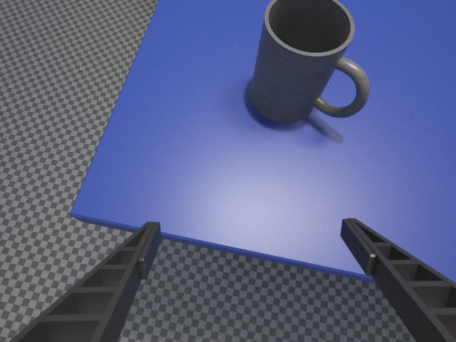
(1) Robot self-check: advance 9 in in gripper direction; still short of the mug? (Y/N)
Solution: N
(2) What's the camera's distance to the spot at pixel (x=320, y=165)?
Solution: ~11 in
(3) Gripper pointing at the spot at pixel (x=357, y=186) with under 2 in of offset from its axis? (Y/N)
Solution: N
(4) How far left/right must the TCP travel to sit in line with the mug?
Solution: Right by 2 in
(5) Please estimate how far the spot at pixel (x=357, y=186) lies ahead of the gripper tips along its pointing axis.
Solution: ~5 in
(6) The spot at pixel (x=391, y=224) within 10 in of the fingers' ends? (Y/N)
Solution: Y
